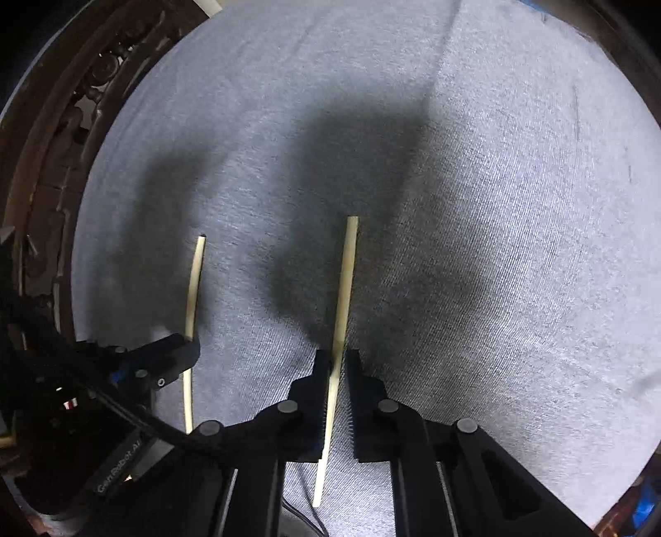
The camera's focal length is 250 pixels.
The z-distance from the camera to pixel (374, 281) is 128 mm.
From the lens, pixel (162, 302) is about 158 mm away.
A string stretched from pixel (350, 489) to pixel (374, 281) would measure 139 mm.
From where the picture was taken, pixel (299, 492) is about 141 mm away.
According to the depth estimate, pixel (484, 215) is 115 mm from the camera.
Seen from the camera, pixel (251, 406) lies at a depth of 145 mm.
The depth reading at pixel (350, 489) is 134 mm.
